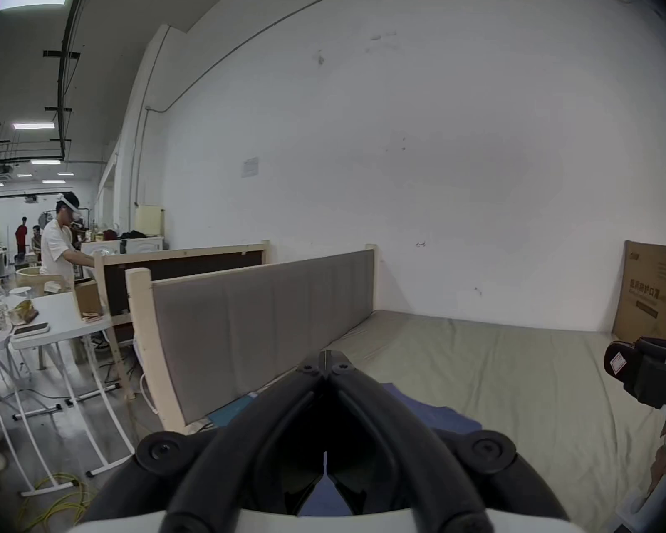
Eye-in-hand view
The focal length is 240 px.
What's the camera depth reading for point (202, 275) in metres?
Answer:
0.47 m.
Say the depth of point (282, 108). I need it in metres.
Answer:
1.58 m.
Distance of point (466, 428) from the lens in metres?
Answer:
0.42 m.
